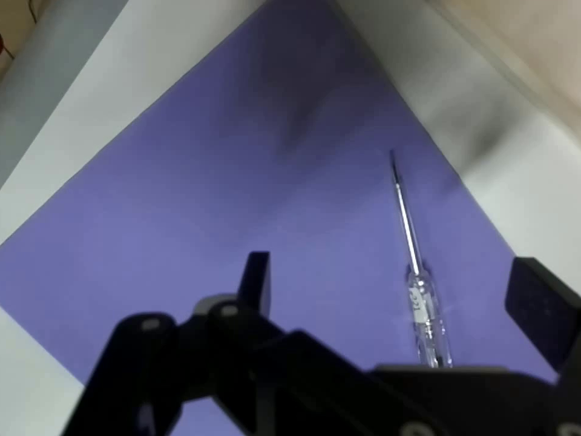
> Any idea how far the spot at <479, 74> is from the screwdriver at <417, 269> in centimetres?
10.3 cm
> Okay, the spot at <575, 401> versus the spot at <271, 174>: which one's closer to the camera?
The spot at <575, 401>
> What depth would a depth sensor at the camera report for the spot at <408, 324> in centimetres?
25.1 cm
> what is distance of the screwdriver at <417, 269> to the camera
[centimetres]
23.9 cm
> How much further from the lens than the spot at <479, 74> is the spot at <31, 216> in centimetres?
5.0 cm
